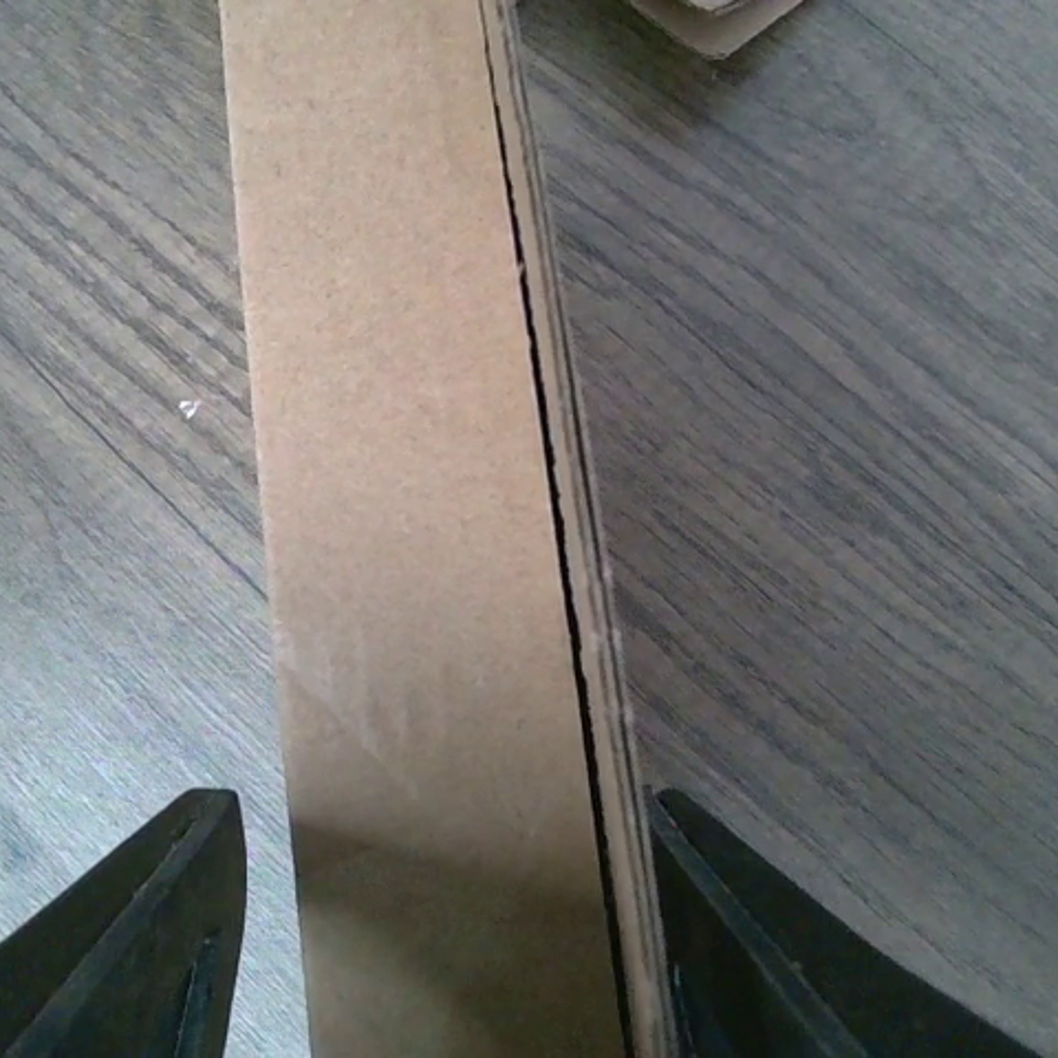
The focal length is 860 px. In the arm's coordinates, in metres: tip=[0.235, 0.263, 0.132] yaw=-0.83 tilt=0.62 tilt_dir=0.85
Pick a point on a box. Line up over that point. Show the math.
Box: at (479, 915)
Where the gripper would land: (433, 839)
Error right in the picture ≈ 0.005 m
Error up in the picture ≈ -0.005 m
Picture right, in the arm's axes = (cos(yaw), sin(yaw)) = (cos(-0.83), sin(-0.83)) = (0.675, -0.738)
Picture up, in the arm's axes = (-sin(yaw), cos(yaw)) = (0.738, 0.675)
Move = error right × picture right + error up × picture up = 0.005 × (0.675, -0.738) + (-0.005) × (0.738, 0.675) = (0.000, -0.007) m
New position = tip + move = (0.235, 0.263) + (0.000, -0.007) = (0.235, 0.256) m
Distance to move = √(0.000² + (-0.007)²) = 0.007 m
Already lined up (within 0.02 m)? 0.007 < 0.02, so yes
